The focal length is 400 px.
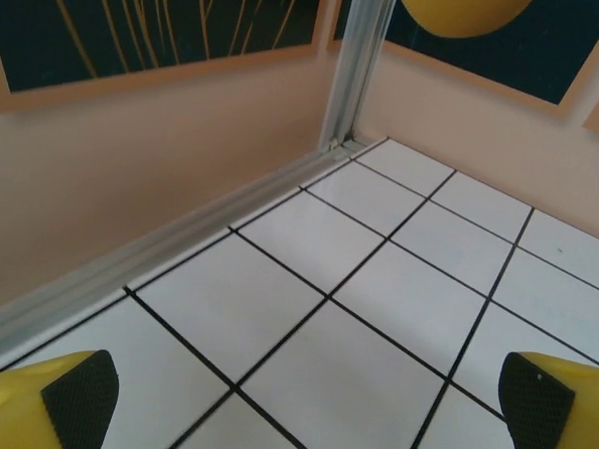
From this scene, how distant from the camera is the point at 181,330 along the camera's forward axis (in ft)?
0.848

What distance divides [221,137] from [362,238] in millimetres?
167

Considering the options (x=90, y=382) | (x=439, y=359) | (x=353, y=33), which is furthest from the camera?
(x=353, y=33)

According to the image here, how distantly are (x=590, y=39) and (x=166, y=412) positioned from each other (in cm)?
48.6

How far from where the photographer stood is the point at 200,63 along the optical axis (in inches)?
12.99

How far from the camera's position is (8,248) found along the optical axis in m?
0.262

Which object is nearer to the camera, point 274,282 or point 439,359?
point 439,359

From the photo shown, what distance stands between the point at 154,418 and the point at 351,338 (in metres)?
0.134

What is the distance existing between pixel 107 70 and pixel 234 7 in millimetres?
126

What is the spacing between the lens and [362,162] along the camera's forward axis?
48.2 cm

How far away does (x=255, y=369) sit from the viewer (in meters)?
0.247

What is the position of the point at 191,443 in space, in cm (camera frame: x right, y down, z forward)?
(-5.7, 11.5, 20.8)

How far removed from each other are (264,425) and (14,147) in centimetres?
22.2

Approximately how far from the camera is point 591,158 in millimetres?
422

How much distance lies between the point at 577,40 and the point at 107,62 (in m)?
0.430

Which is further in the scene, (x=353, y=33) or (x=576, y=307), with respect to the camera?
(x=353, y=33)

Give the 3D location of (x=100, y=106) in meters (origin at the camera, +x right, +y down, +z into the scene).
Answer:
(-0.137, -0.081, 0.273)

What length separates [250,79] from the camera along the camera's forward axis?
386mm

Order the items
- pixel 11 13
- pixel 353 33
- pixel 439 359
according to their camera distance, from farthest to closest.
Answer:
pixel 353 33
pixel 439 359
pixel 11 13

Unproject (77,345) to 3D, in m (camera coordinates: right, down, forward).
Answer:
(-0.133, 0.073, 0.237)

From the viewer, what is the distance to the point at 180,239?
1.066ft

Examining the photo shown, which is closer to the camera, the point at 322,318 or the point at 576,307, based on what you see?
the point at 322,318

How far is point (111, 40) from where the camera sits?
0.870ft
